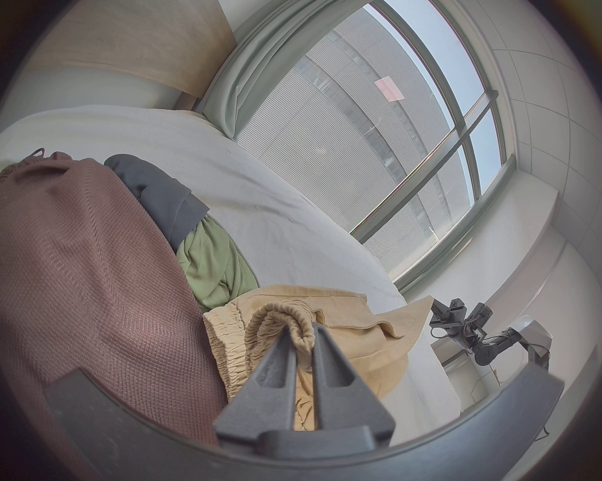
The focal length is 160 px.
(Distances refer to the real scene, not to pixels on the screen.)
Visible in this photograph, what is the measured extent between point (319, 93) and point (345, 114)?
0.23 metres

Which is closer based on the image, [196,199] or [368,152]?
[196,199]

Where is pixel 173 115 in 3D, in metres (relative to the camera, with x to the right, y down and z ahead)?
(-0.473, -0.465, 0.402)

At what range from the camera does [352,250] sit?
92.1cm

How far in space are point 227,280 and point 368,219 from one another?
57.62 inches

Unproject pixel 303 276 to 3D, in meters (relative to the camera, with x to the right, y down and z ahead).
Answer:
(0.005, 0.073, 0.331)

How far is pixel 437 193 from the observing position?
130.1 cm

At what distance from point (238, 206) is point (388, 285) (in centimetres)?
105.5

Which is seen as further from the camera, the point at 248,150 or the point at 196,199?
the point at 248,150

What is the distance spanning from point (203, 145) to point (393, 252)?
1.85 meters

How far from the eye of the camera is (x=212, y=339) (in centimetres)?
11.5

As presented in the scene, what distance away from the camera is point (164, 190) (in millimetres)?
145

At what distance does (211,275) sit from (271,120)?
1.11 m

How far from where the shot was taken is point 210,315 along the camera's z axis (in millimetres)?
125

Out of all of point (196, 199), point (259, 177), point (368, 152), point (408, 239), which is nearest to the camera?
point (196, 199)

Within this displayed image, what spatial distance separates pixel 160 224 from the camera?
124mm

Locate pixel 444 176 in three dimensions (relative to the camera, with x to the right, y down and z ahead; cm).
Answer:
(141.4, -64.2, 121.0)

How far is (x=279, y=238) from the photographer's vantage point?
0.38 meters

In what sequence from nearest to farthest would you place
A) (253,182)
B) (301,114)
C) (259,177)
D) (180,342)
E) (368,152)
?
(180,342) → (253,182) → (259,177) → (301,114) → (368,152)

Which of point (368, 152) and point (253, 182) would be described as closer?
point (253, 182)

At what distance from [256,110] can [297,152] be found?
38.8 centimetres

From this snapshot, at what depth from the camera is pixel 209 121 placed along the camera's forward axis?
0.69 meters

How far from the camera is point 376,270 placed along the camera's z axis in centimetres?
103.9
